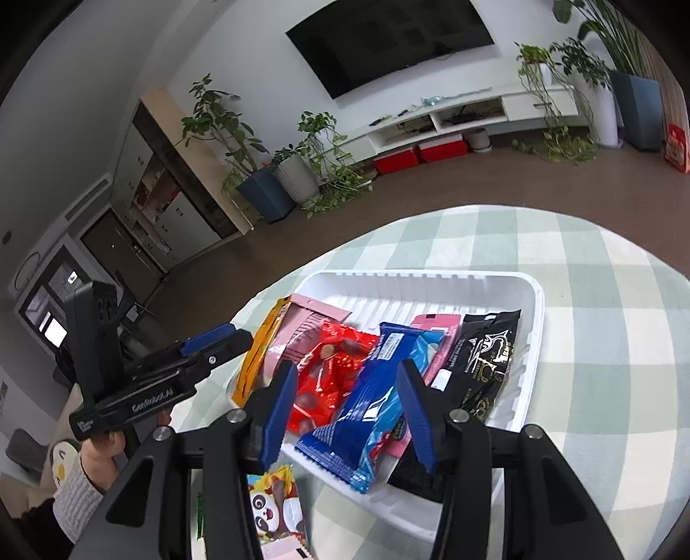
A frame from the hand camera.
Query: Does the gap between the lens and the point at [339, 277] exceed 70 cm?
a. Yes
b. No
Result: b
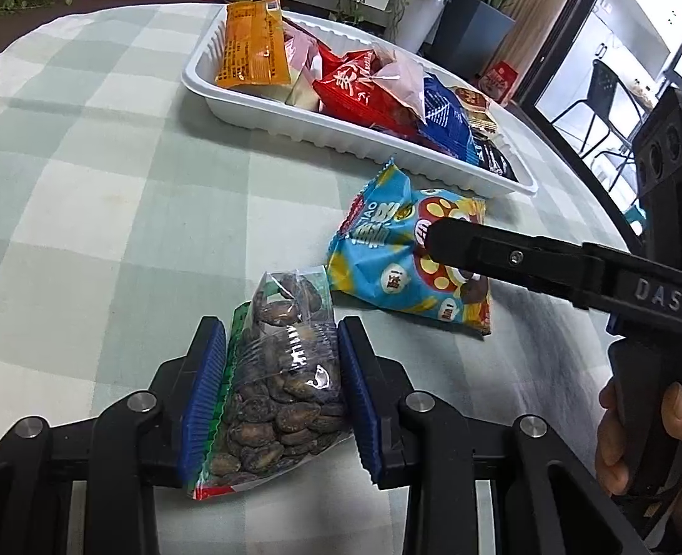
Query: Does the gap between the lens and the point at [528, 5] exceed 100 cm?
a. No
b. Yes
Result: b
